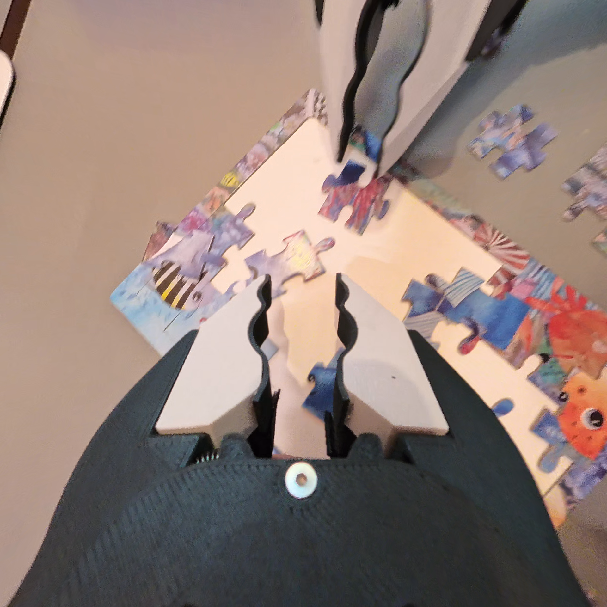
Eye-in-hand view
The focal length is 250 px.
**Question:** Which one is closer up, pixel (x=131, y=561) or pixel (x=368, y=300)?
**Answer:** It's pixel (x=131, y=561).

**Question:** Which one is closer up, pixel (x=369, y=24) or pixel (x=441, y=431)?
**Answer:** It's pixel (x=441, y=431).

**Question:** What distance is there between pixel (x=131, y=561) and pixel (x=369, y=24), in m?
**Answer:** Around 0.210 m, point to point.

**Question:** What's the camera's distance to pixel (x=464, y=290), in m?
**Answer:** Maybe 0.165 m.

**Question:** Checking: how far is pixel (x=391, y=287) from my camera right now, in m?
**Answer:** Estimated at 0.170 m.

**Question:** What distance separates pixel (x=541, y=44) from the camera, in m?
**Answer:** Approximately 0.179 m.

